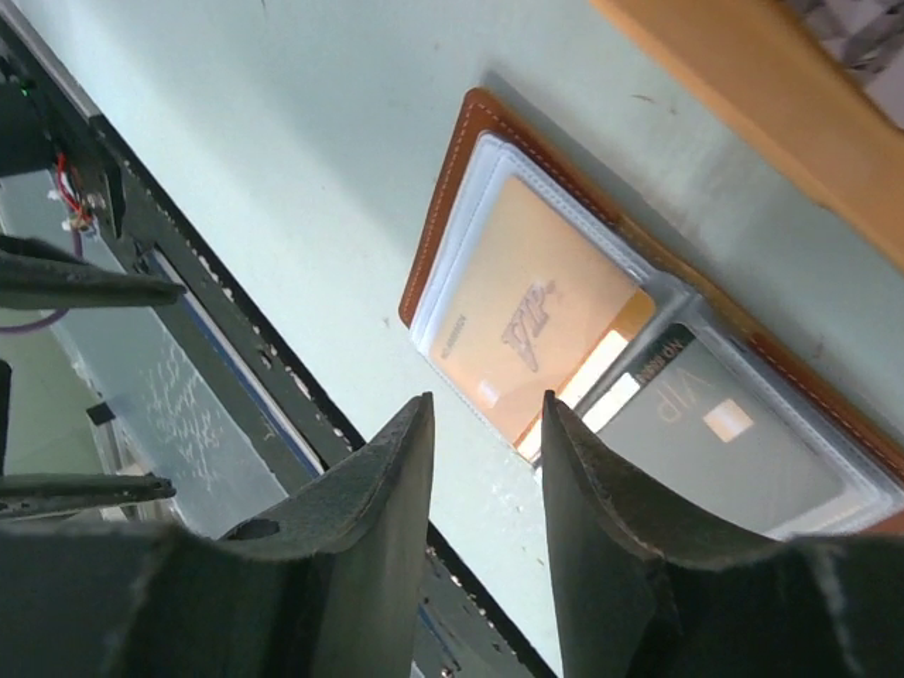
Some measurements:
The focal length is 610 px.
the gold credit card along-axis offset from fingertips ... 4 cm.
jaw tips to the card holder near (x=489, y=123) forward along the approach axis ... 7 cm.
